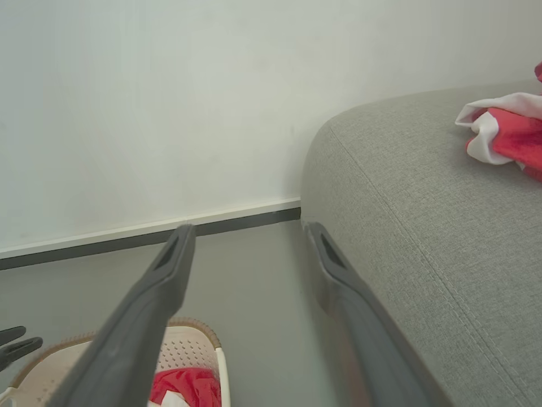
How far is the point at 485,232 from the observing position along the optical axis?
0.729 ft

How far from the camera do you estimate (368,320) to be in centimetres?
7.0

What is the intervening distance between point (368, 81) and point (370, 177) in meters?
0.32

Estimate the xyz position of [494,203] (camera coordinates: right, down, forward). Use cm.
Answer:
(19.2, 0.0, 23.7)

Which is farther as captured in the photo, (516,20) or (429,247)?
(516,20)

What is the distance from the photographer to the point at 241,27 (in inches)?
18.74

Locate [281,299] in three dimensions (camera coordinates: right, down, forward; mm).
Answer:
(22, 198, 554)

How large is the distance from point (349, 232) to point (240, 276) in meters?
0.35

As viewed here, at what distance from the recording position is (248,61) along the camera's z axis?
0.51 metres

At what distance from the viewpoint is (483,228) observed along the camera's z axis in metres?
0.23

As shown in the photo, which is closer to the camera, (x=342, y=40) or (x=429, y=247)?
(x=429, y=247)

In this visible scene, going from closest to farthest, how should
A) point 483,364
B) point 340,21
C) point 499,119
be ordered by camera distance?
point 483,364 < point 499,119 < point 340,21

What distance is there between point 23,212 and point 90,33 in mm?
431

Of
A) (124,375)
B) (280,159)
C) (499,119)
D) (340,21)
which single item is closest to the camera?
(124,375)

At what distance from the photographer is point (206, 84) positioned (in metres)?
0.52

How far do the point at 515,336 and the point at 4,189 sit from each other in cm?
84.2

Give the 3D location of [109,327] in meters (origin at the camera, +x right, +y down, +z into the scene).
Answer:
(-0.041, 0.032, 0.066)

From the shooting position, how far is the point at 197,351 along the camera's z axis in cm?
42.1

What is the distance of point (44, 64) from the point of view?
17.85 inches

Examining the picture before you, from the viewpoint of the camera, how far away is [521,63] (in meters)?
0.57

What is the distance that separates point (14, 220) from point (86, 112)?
13.63 inches

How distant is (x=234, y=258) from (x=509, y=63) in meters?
0.71

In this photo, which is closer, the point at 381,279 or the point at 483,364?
the point at 483,364
